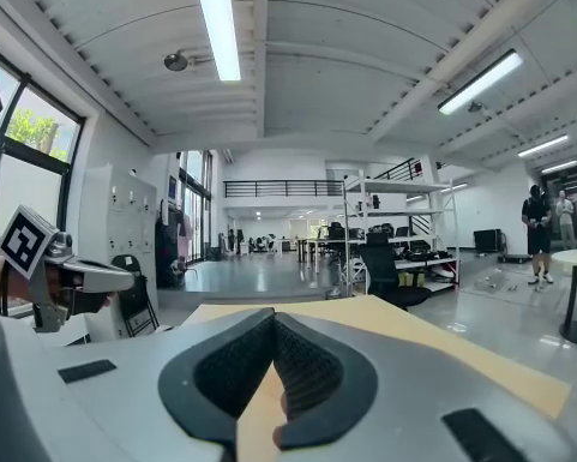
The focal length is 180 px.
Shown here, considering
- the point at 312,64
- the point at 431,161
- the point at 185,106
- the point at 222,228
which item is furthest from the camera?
the point at 222,228

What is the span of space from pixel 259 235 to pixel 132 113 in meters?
3.883

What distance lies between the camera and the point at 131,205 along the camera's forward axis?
1555mm

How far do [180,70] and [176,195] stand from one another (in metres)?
2.907

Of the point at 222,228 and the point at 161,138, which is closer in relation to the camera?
the point at 161,138

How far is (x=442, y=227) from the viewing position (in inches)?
114.49

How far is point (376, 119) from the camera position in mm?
2365

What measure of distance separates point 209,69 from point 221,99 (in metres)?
0.486

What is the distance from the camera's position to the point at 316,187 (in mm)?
4742

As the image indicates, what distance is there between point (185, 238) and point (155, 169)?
1.370 meters

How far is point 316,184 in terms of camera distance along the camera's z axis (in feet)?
15.590

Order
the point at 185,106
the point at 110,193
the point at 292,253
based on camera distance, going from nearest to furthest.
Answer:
1. the point at 110,193
2. the point at 185,106
3. the point at 292,253

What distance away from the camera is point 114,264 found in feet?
4.111

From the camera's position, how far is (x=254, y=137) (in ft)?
8.142

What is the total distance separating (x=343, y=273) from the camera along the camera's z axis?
2.923 m

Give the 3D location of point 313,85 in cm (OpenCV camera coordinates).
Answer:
(31.1, -167.4, 174.8)

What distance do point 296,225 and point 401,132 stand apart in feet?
10.847

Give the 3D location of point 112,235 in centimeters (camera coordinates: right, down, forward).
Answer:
(-162.9, 5.8, 126.2)

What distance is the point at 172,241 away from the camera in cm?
273.8

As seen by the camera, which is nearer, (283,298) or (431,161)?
(283,298)

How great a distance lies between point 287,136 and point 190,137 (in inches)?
60.54

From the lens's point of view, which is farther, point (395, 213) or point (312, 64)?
point (395, 213)

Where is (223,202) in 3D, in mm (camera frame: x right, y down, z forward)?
(-1663, -738, 4448)
